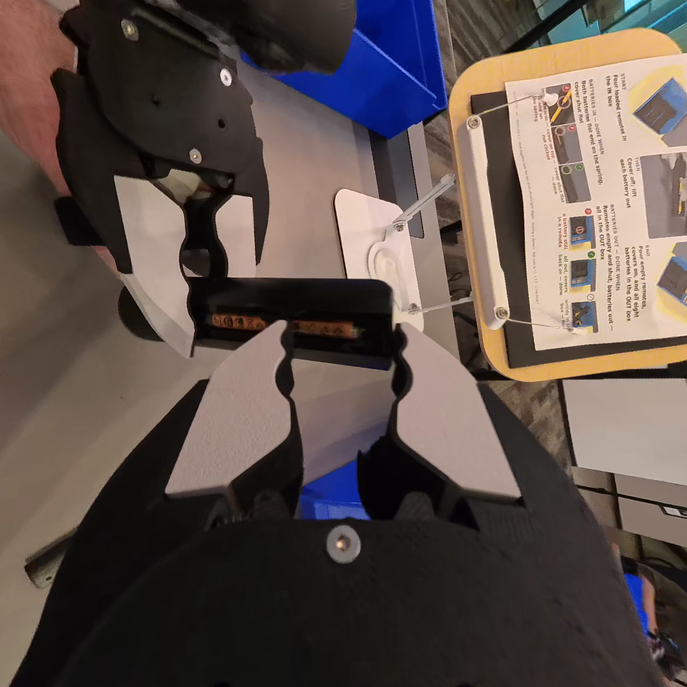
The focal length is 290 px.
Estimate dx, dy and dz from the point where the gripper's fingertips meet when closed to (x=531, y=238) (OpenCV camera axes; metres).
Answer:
(0.191, -0.098, 0.149)

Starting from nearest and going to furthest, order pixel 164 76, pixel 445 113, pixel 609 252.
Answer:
1. pixel 164 76
2. pixel 609 252
3. pixel 445 113

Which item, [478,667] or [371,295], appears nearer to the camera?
[478,667]

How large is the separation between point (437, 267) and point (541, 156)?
0.28m

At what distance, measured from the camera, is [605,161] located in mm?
289

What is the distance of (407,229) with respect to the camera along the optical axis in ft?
1.64

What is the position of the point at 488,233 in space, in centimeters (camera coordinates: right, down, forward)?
(14.1, -10.8, 28.1)

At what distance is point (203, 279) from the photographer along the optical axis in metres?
0.16

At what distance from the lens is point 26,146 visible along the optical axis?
0.432ft

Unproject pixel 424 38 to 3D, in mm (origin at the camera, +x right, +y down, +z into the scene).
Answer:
(123, -459, 434)

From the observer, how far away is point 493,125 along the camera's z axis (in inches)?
11.67

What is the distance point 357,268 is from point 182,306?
287mm

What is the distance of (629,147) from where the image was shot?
0.29m

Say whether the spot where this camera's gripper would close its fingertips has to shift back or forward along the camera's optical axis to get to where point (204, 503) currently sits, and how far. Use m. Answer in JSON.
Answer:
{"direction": "back", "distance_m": 0.085}

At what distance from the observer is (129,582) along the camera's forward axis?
4.7cm

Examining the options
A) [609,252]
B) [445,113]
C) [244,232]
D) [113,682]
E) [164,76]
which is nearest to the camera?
[113,682]

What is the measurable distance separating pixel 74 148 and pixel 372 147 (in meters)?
0.45

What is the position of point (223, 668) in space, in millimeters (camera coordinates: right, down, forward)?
(-16, 42, 37)

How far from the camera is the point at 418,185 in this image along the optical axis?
1.793ft

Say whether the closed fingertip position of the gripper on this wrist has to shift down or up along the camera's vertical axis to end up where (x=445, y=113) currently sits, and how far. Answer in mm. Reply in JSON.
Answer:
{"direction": "up", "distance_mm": 1896}

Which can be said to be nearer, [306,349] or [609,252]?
[306,349]

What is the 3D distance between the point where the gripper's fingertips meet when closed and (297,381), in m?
0.20

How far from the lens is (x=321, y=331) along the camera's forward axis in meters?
0.14

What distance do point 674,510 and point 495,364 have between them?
310.1 cm

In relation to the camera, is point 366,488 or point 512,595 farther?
point 366,488

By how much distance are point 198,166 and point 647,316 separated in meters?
0.41
